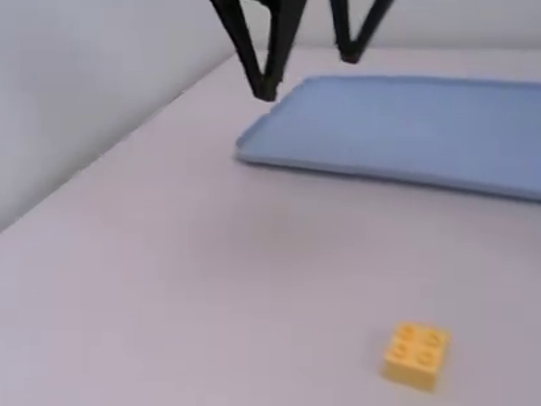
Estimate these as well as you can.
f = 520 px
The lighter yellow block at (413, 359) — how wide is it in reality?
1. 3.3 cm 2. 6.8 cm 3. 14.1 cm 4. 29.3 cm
1. 3.3 cm
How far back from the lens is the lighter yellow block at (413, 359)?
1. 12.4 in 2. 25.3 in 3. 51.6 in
1. 12.4 in
